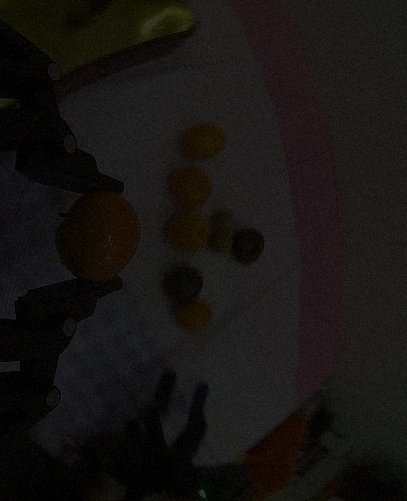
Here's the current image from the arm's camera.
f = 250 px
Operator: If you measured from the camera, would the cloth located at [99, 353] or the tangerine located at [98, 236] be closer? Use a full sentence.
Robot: Between the cloth located at [99, 353] and the tangerine located at [98, 236], the one that comes first in depth is the tangerine.
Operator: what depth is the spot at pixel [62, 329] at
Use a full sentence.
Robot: Along the camera's viewing axis, the spot at pixel [62, 329] is 6.9 cm out.
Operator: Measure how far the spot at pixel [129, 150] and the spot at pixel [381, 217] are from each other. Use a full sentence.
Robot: The Euclidean distance from the spot at pixel [129, 150] to the spot at pixel [381, 217] measures 42.4 cm.
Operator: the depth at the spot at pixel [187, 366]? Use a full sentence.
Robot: In this image, the depth of the spot at pixel [187, 366] is roughly 30.1 cm.
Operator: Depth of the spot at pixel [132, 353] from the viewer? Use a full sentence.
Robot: The spot at pixel [132, 353] is at a depth of 25.2 cm.
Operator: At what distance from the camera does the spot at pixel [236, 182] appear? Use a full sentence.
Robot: The camera sees the spot at pixel [236, 182] at a depth of 28.1 cm.
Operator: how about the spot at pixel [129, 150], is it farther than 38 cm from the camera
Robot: no
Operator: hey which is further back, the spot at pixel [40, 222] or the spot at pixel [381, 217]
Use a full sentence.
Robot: Depth comparison of the spot at pixel [40, 222] and the spot at pixel [381, 217]: the farther is the spot at pixel [381, 217].
